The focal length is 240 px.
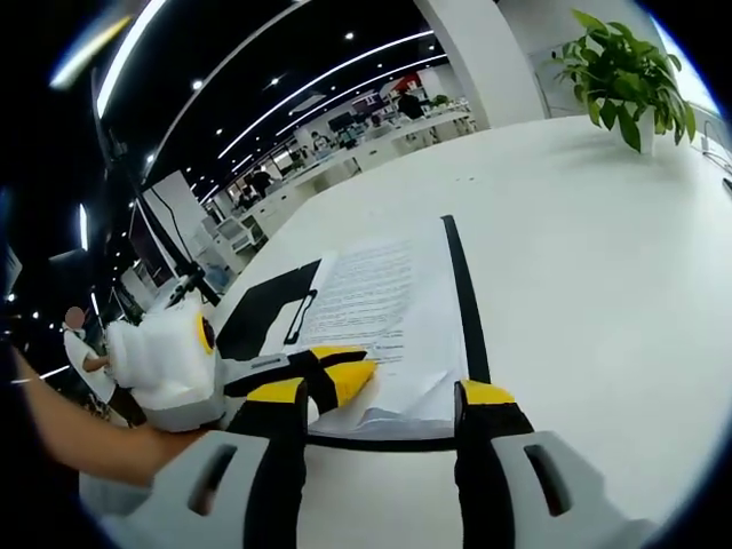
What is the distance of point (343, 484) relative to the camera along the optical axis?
5.18 inches

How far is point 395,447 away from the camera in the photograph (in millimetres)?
143

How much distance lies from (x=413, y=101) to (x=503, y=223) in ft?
14.285

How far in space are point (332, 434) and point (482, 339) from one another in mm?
144

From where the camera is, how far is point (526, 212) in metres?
0.276

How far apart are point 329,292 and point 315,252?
8.03 inches

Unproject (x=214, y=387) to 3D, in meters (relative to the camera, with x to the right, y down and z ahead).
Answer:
(-0.095, 0.064, 0.109)

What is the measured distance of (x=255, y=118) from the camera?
3.961 meters

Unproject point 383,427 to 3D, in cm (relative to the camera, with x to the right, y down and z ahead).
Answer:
(0.6, 10.4, 14.7)

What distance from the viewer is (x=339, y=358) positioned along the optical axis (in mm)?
202

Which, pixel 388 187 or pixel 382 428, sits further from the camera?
pixel 388 187

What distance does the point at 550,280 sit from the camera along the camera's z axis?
7.26 inches

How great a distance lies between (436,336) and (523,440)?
139 millimetres

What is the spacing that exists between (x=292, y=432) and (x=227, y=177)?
21.093 feet

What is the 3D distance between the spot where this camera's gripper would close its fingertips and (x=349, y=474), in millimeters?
89

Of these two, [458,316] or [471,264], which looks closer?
[458,316]

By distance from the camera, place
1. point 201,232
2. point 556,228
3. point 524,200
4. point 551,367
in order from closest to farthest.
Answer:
point 551,367
point 556,228
point 524,200
point 201,232

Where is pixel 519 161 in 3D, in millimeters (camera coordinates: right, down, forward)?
(317, -260, 417)

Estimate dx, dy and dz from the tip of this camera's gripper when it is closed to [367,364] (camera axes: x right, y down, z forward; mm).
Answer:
(-11, 8, 65)

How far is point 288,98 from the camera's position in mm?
3860

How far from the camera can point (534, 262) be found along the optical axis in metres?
0.210

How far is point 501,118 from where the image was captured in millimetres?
1909

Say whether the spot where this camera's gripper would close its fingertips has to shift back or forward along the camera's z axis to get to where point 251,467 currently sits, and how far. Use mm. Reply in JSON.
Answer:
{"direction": "back", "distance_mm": 82}

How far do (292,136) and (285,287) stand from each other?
611.7cm

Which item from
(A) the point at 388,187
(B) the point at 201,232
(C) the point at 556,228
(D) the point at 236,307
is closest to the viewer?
(C) the point at 556,228

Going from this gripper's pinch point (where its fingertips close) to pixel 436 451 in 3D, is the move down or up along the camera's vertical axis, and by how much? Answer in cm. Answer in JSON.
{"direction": "down", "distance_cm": 5.4}

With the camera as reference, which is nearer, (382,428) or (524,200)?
(382,428)
